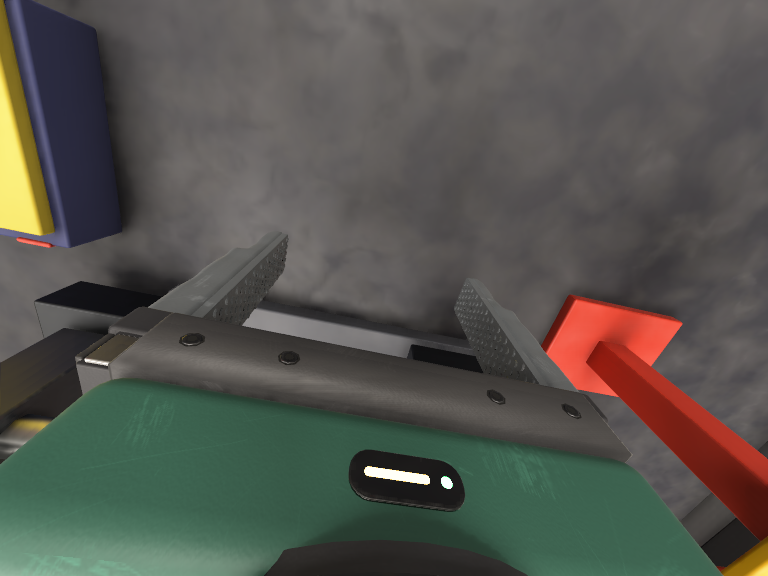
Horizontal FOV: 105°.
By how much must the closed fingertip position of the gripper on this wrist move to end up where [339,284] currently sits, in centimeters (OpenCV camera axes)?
(-3.3, 0.6, 6.8)

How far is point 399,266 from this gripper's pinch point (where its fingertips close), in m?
0.065

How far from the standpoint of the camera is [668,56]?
190 millimetres

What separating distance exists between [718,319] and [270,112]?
416 mm

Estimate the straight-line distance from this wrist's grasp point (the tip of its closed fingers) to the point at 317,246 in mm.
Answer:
77

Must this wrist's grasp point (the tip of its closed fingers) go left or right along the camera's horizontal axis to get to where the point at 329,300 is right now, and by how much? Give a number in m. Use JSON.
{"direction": "left", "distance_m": 0.043}

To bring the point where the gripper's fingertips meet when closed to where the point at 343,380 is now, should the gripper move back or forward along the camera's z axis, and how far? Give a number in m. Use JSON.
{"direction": "back", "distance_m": 0.121}

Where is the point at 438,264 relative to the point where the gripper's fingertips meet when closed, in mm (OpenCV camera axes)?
(50, -11, 62)

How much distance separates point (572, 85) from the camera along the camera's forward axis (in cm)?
19.6

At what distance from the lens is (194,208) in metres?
0.227

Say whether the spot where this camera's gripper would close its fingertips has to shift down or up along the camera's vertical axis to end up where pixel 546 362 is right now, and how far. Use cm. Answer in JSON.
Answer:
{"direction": "down", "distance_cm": 3.8}

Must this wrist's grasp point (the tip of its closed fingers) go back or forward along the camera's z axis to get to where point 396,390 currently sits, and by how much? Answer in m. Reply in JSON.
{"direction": "back", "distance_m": 0.119}

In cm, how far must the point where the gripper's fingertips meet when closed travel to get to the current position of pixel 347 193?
7.6

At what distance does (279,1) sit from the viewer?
0.177 m

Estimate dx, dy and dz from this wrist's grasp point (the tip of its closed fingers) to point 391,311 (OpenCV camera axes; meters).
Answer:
(0.012, 0.030, 0.080)

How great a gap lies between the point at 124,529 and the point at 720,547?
0.608 metres

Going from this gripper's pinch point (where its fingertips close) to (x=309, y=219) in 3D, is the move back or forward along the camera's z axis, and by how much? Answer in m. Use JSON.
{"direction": "forward", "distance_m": 0.045}

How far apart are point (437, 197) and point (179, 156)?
0.618ft

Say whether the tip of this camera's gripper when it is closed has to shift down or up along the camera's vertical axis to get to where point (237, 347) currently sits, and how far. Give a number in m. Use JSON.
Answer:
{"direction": "down", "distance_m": 0.022}

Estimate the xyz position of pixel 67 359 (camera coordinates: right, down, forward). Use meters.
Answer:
(-0.197, 0.045, 0.185)
